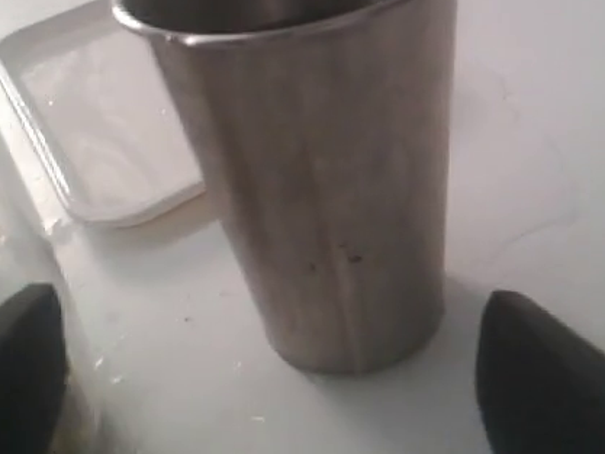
The gripper is lined up with the steel tumbler once it moves 0.008 m right and 0.027 m up.
The axial distance from the jaws to the steel tumbler is 0.041 m.
